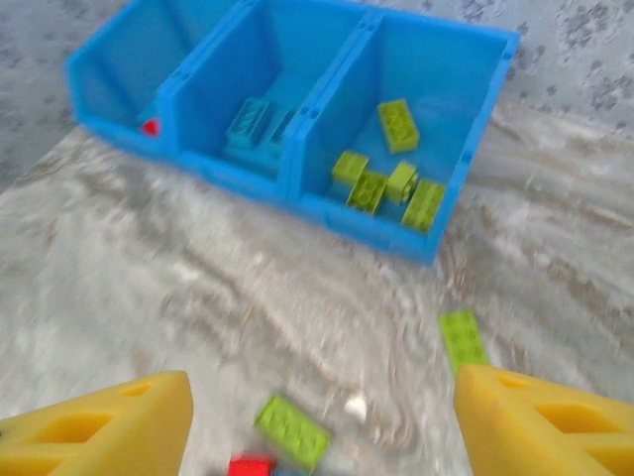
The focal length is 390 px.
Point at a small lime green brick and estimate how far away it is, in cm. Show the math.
Pixel: (399, 129)
Edge pixels: (384, 130), (413, 121)
Apparent span = √((413 − 384)² + (130 − 121)²) = 30 px
Actual span ≈ 3.6 cm
Depth = focal length × actual span ÷ apparent span = 390 × 3.6 ÷ 30 = 46.8 cm
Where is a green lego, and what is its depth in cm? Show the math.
Pixel: (367, 195)
Edge pixels: (354, 186), (382, 196)
Apparent span = √((382 − 354)² + (196 − 186)²) = 30 px
Actual span ≈ 3.3 cm
Depth = focal length × actual span ÷ apparent span = 390 × 3.3 ÷ 30 = 42.9 cm
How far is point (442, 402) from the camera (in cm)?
33.6
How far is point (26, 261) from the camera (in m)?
0.450
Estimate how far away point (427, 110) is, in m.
0.484
